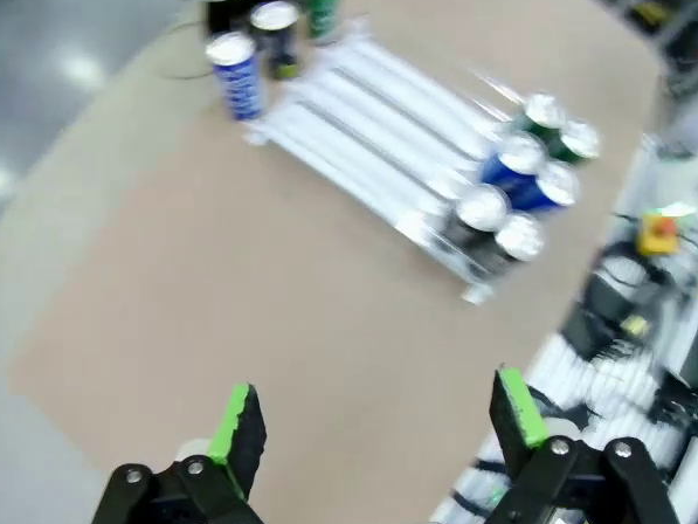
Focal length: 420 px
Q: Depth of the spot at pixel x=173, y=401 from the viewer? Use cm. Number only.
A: 47.6
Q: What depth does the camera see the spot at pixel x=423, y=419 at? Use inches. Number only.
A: 19.6
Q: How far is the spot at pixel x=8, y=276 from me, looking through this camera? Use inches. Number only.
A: 19.5
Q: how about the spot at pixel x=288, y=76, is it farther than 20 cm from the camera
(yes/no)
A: yes
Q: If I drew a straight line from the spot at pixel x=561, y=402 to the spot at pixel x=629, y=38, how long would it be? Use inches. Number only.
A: 29.4
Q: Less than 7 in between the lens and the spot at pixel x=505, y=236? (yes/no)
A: no
